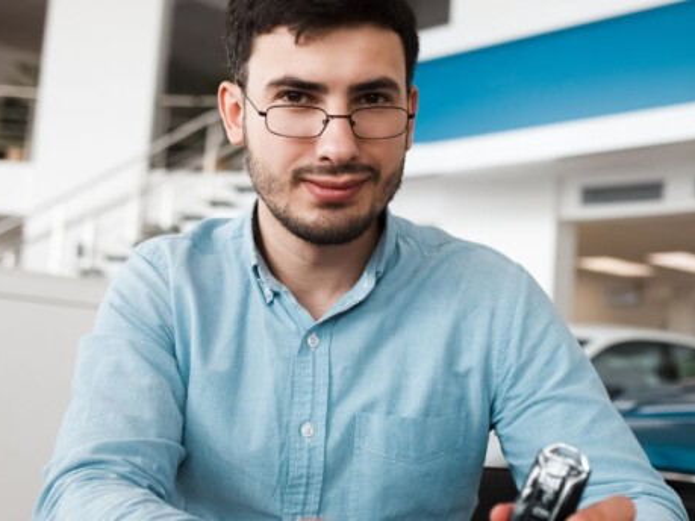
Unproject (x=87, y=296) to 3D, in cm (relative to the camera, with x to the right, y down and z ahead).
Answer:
(-57, 8, 234)

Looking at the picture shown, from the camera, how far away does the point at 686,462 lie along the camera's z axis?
2.02m

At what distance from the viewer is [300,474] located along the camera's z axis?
4.28ft

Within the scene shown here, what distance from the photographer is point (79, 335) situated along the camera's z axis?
2.29 m

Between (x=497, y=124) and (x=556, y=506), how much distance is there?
863 centimetres

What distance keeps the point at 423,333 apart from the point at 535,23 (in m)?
7.78

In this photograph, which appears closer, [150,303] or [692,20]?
[150,303]

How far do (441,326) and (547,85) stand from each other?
25.1 feet

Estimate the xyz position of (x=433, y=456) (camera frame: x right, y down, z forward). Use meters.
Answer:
(0.11, 0.25, 1.34)

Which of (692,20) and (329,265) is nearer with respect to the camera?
(329,265)

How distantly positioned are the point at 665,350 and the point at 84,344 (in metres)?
6.81

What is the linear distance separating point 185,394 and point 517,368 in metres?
0.43

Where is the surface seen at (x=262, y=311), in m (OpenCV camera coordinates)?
(-0.11, 0.07, 1.39)

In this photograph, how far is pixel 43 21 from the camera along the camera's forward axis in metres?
16.5

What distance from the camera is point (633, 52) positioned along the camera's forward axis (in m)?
8.07

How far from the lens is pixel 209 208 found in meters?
11.2

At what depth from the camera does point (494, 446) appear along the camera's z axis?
1.64 meters

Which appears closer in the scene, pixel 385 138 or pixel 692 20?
pixel 385 138

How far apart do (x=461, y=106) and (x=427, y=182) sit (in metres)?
2.26

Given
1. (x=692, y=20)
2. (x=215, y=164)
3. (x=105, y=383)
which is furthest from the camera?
(x=215, y=164)

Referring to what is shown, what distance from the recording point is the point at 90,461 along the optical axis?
3.83 ft

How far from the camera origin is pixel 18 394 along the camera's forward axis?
2.11 meters

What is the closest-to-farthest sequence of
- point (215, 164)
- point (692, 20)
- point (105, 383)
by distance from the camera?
point (105, 383) → point (692, 20) → point (215, 164)
